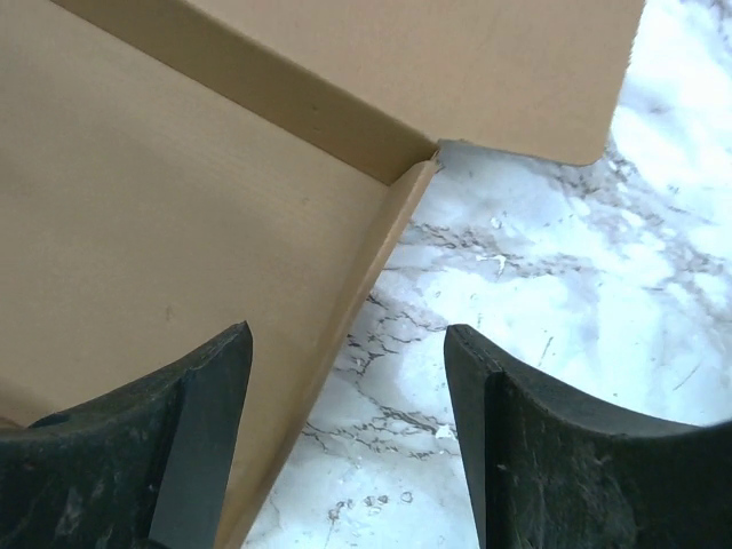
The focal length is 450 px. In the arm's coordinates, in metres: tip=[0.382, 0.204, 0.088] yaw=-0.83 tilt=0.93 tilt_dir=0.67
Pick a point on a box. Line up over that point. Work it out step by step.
Box: at (214, 168)
Spot straight below the gripper: (345, 329)
Gap right in the image ≈ -0.058 m
Gap up in the image ≈ 0.072 m
Image right, in the arm's axes = (cos(yaw), sin(yaw)) = (cos(-0.83), sin(-0.83)) = (0.675, -0.738)
Image up, in the arm's axes = (-sin(yaw), cos(yaw)) = (0.738, 0.675)
Move = gap right × image right + gap up × image up = -0.058 × (0.675, -0.738) + 0.072 × (0.738, 0.675) = (0.014, 0.091) m
Target = tip + move = (0.382, 0.204) + (0.014, 0.091) = (0.396, 0.295) m
Length of the move = √(0.014² + 0.091²) = 0.092 m
Lined up already (within 0.02 m)? 0.092 ≥ 0.02, so no
